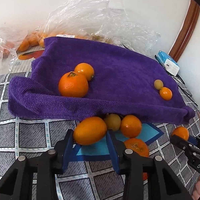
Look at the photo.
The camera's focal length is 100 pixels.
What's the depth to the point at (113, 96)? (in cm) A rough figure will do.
about 18 centimeters
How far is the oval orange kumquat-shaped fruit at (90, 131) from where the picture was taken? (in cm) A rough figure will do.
about 10 centimeters
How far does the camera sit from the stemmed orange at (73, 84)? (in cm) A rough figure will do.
about 13 centimeters
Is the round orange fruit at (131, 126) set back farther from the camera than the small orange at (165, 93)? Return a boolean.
false
